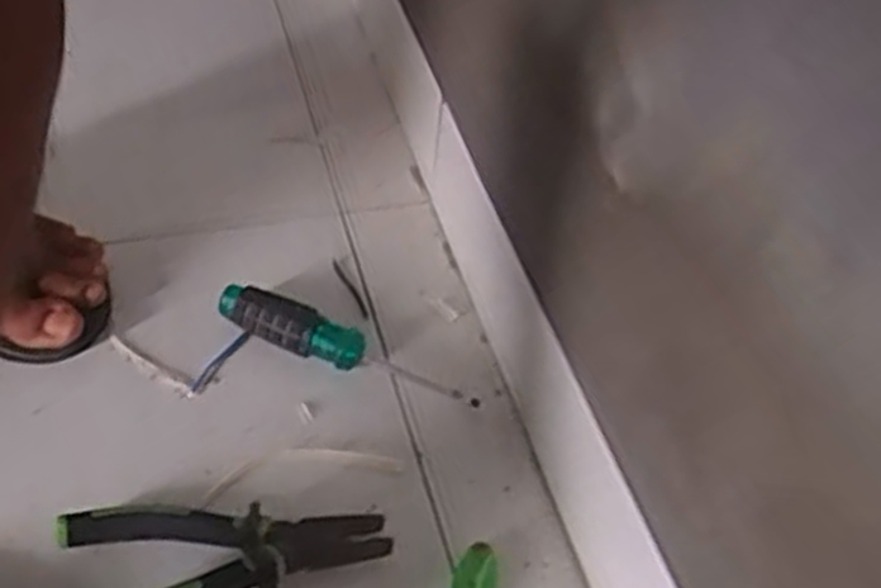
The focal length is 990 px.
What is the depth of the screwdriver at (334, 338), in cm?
65.5
